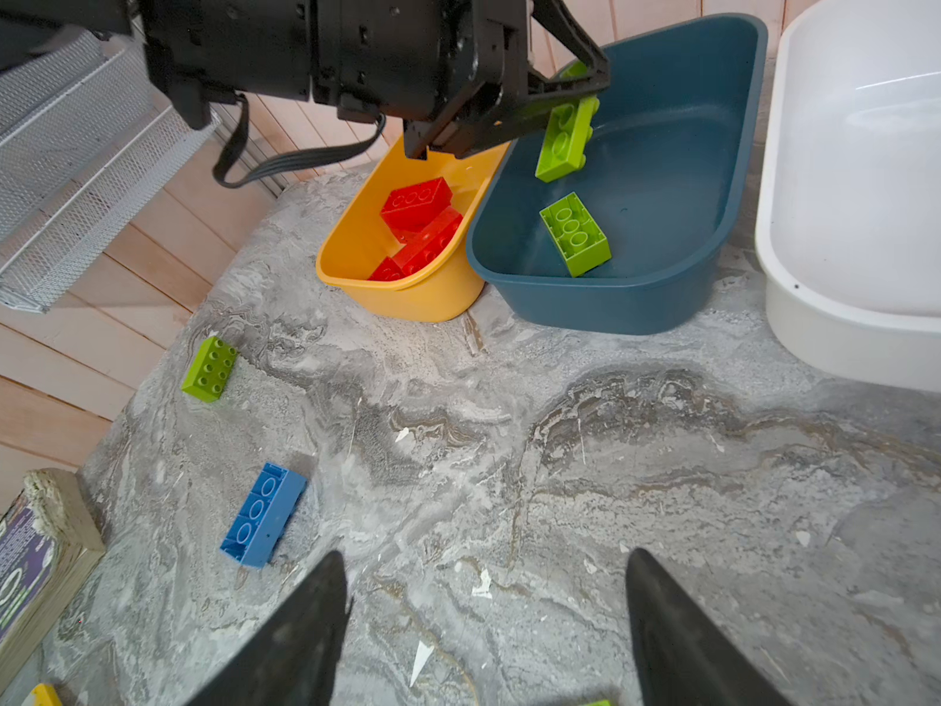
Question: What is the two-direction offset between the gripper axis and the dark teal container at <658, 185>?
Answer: 5.4 in to the right, then 2.2 in up

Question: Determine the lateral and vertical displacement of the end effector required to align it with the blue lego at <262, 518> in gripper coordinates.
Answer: 6.7 in to the left, then 5.9 in down

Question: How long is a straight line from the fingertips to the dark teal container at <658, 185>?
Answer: 12.6 in

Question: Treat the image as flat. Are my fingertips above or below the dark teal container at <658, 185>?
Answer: below

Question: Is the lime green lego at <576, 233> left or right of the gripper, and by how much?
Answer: 2.5 in to the right

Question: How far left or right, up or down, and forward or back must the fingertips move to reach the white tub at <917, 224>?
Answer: 9.5 in to the right, then 1.8 in up, then 6.6 in forward

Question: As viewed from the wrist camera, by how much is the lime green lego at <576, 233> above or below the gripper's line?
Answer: 1.0 in up

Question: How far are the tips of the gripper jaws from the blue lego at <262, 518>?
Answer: 10.6 in

